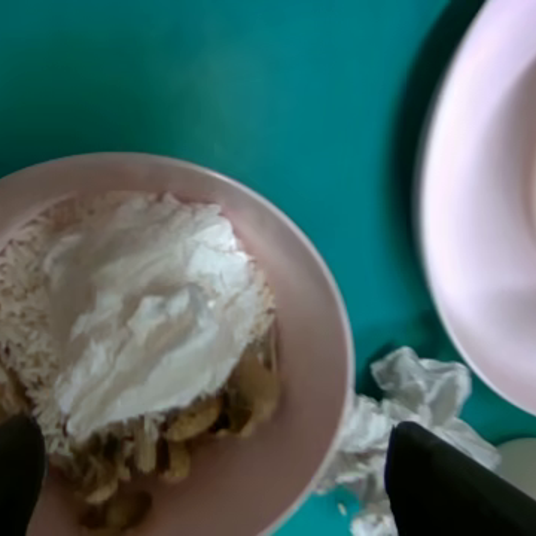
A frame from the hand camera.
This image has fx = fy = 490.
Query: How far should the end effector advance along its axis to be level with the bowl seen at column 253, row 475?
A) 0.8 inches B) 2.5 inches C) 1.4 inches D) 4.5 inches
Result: C) 1.4 inches
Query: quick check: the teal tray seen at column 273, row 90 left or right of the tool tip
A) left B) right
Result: B) right
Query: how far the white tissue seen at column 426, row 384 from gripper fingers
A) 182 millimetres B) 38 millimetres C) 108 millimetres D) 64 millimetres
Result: C) 108 millimetres
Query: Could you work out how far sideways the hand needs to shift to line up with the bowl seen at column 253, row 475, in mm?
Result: right 12 millimetres
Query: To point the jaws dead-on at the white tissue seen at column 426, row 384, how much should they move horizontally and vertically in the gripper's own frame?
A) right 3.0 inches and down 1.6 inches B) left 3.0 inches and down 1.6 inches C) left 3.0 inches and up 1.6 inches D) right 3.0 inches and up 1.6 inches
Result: A) right 3.0 inches and down 1.6 inches
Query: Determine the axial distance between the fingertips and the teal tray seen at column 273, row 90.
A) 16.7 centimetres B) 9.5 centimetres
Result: B) 9.5 centimetres
